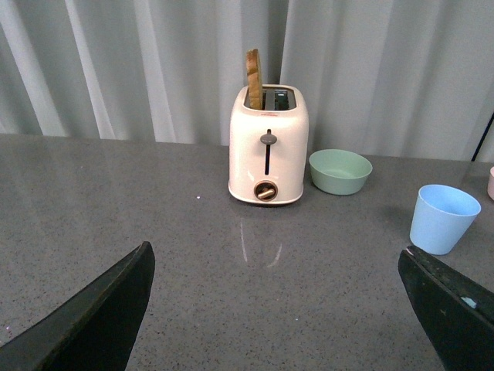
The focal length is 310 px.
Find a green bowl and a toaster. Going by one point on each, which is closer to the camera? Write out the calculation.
Green bowl: pixel (350, 168), depth: about 63.7 cm
Toaster: pixel (268, 137), depth: about 45.0 cm
Depths: 45.0 < 63.7
Closer to the camera: toaster
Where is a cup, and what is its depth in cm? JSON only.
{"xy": [438, 216], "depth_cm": 42.0}
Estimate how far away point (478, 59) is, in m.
0.603
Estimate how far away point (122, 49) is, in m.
0.683
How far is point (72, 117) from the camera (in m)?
0.794
